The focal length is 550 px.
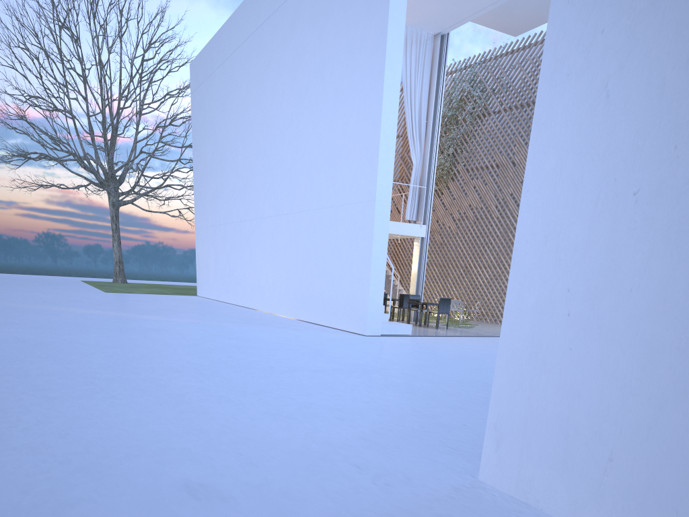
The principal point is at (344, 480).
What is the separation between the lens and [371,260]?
599 cm

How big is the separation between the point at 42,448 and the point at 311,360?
8.56 feet

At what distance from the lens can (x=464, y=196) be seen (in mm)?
9698

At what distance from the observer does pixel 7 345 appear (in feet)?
13.4

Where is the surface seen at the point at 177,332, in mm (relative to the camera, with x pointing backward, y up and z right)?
(-5508, 1475, -1657)

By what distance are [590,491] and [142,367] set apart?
296 centimetres

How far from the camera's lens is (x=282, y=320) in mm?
7591

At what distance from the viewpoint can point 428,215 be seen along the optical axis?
8208mm

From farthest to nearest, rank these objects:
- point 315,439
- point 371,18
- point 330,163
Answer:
1. point 330,163
2. point 371,18
3. point 315,439

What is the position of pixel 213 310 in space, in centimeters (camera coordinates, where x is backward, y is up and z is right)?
(-861, 265, -203)

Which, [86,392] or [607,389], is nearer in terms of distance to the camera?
[607,389]

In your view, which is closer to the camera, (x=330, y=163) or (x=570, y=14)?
(x=570, y=14)

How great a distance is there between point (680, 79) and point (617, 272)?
0.39 metres

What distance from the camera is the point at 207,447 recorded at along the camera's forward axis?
2.06m

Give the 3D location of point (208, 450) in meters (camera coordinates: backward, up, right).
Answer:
(-2.04, 0.11, -0.50)

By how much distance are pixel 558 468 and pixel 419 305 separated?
715cm

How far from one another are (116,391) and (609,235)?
2374 mm

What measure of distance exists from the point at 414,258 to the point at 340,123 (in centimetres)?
256

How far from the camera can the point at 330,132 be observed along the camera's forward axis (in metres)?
6.43

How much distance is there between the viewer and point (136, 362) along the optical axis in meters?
3.74

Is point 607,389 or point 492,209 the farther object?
point 492,209

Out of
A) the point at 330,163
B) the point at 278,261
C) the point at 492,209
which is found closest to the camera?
the point at 330,163

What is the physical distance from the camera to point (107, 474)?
174 cm
